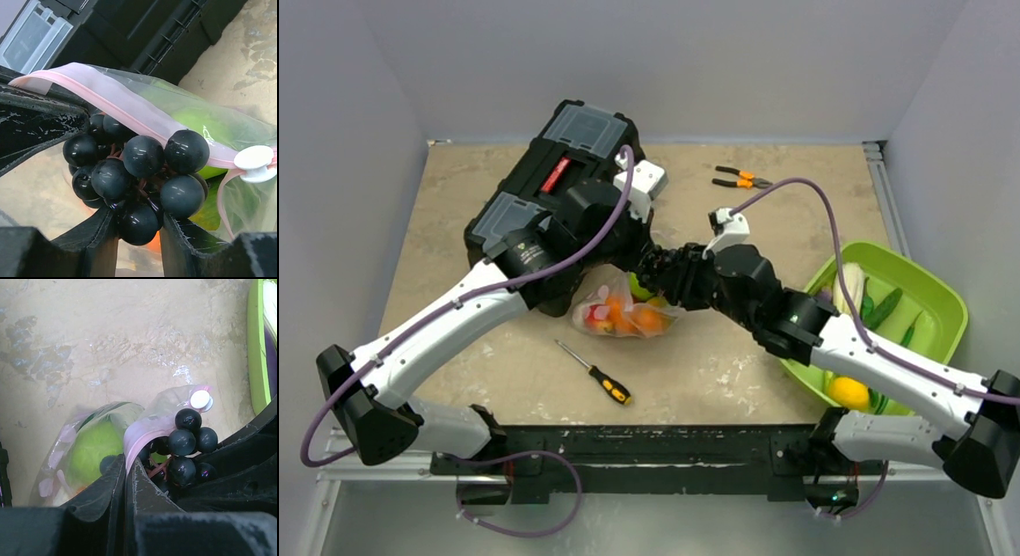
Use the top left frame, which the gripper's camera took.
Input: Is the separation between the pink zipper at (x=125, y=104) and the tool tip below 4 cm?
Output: No
